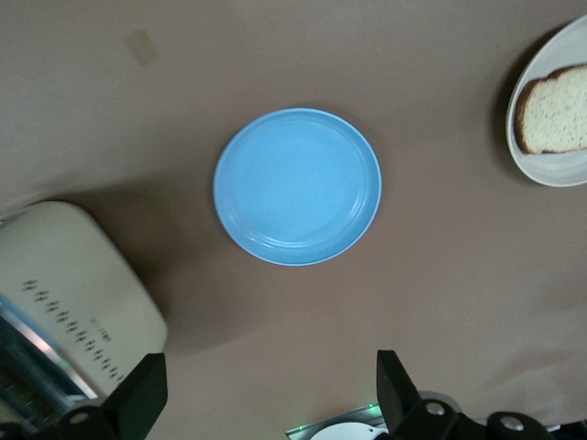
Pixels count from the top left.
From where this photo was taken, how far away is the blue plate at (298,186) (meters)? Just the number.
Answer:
0.437
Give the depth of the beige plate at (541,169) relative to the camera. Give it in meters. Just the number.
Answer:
0.450
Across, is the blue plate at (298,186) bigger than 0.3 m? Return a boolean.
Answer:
False
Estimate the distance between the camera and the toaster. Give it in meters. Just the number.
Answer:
0.331
